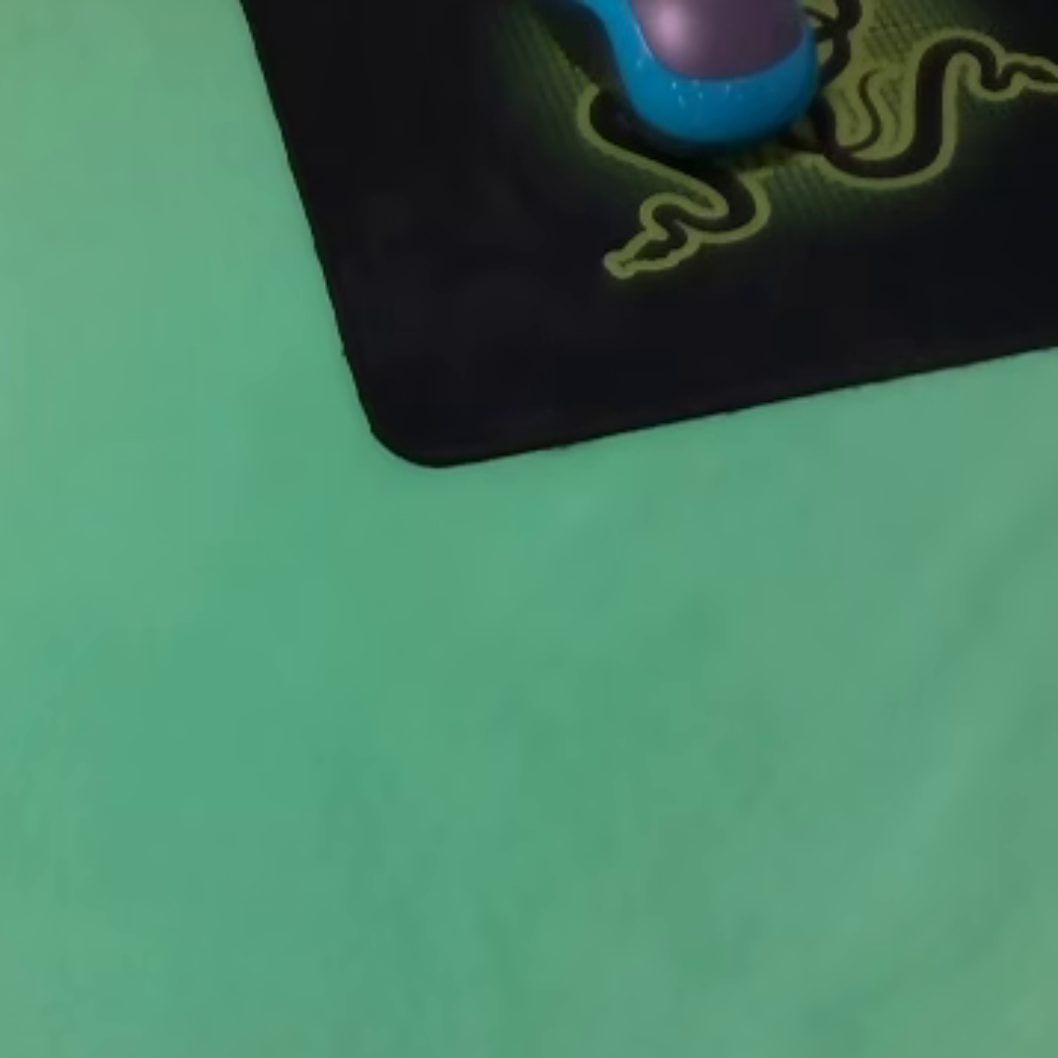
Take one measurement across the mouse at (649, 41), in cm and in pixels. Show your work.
Real size ≈ 7.0 cm
Edge pixels: (561, 41), (813, 41)
Size in the image = 813 − 561 = 252 px
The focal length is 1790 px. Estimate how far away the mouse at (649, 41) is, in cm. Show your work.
Distance from the camera = focal length × real size ÷ size in the image = 1790 × 7.0 ÷ 252 = 49.7 cm
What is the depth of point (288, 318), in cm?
47.6
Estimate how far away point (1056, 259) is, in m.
0.483
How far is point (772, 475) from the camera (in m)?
0.446
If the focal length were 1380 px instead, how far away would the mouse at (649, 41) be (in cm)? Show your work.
Distance from the camera = focal length × real size ÷ size in the image = 1380 × 7.0 ÷ 252 = 38.3 cm
